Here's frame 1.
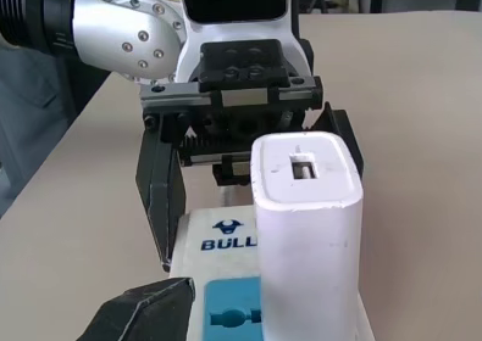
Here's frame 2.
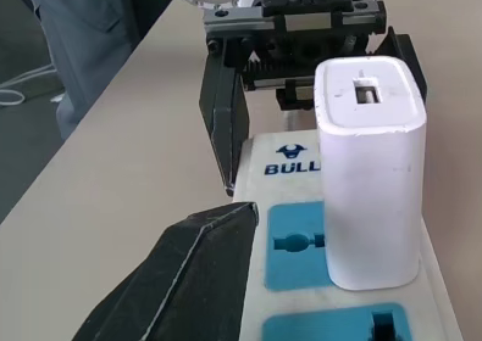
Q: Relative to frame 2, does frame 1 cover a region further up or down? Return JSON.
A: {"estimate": "up"}
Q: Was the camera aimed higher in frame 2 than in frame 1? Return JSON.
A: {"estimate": "no"}
